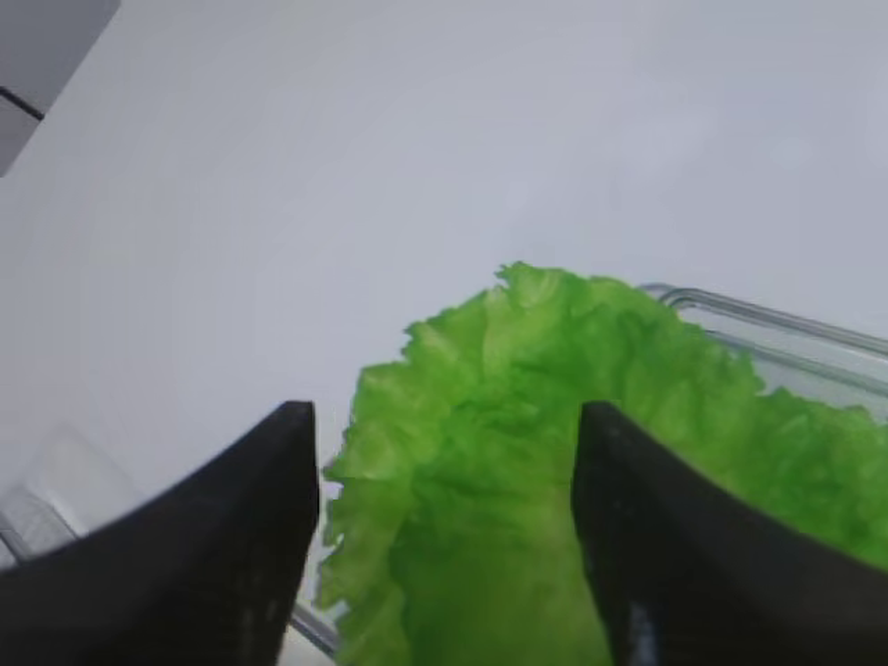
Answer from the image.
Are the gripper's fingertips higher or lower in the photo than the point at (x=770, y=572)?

Higher

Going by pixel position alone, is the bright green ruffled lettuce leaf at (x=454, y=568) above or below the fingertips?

Below

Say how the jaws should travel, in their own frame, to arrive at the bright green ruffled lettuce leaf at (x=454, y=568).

0.2 centimetres right, 3.3 centimetres down, 0.7 centimetres forward

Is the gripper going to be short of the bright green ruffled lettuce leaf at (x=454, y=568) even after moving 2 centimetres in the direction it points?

No

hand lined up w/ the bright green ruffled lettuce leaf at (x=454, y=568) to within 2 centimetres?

No

